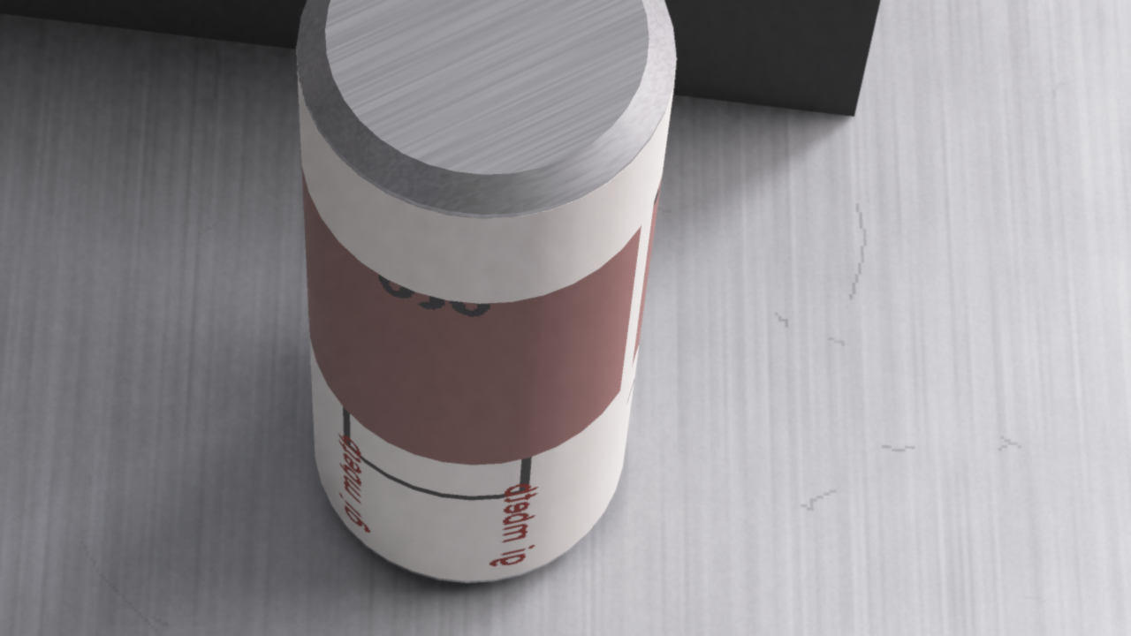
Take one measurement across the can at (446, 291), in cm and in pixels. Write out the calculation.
Real size ≈ 5.1 cm
Opposite edges: (307, 291), (645, 291)
Size in pixels = 645 − 307 = 338 px
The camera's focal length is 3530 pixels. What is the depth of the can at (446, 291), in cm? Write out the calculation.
Depth = focal length × real size ÷ size in pixels = 3530 × 5.1 ÷ 338 = 53.3 cm
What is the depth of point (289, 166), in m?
0.632
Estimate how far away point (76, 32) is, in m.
0.644
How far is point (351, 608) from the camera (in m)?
0.593
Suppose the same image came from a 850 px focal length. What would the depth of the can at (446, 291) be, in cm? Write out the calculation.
Depth = focal length × real size ÷ size in pixels = 850 × 5.1 ÷ 338 = 12.8 cm
